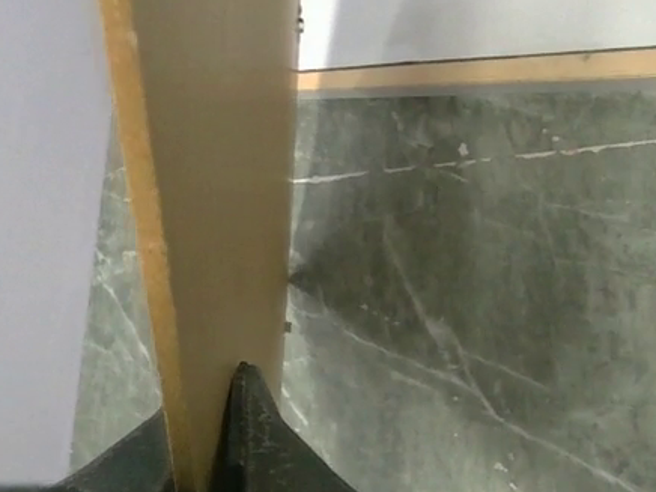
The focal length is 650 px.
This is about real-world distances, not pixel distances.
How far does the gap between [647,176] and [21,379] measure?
0.60 metres

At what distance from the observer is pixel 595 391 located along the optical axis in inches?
14.69

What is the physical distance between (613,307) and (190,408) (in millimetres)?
336

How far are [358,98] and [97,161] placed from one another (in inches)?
14.24

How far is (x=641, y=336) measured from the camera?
0.36 meters

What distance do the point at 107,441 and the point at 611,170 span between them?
20.97 inches

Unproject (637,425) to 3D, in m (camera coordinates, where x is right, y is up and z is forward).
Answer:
(0.163, -0.096, 0.357)

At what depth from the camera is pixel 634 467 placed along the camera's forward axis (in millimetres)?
354

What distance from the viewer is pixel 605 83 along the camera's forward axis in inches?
15.87

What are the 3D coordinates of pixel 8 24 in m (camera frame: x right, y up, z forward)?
(-0.332, 0.230, 0.653)

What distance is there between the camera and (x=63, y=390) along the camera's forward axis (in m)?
0.69

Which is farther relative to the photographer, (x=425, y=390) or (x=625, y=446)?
(x=425, y=390)

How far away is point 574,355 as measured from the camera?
383 millimetres

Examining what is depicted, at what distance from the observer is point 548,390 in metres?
0.39

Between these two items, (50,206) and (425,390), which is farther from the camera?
(50,206)

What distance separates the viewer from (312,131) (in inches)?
21.25

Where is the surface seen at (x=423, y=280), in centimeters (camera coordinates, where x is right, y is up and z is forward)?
(6.3, -2.4, 45.2)

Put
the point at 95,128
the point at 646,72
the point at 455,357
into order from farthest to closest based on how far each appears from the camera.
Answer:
the point at 95,128 → the point at 455,357 → the point at 646,72

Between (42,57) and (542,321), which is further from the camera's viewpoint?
(42,57)

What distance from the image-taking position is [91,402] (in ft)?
2.24

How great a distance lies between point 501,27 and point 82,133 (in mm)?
475

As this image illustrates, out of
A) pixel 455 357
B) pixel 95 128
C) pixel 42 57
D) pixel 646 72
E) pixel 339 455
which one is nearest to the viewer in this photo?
pixel 646 72

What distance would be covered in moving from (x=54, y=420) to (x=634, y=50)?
2.088ft
